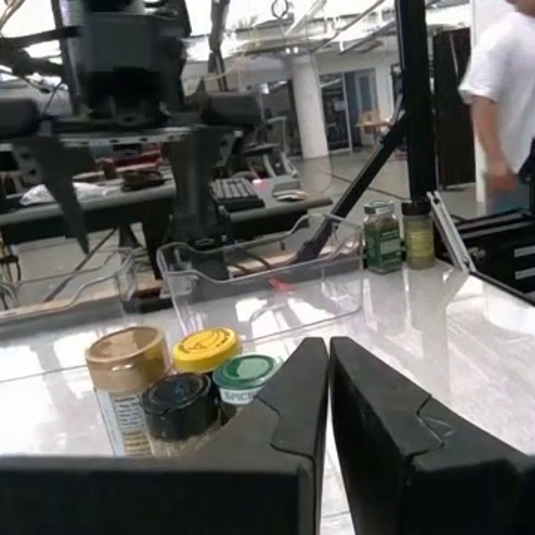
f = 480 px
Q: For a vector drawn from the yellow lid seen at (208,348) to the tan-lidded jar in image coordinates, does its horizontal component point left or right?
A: left
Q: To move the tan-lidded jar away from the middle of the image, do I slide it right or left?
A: left
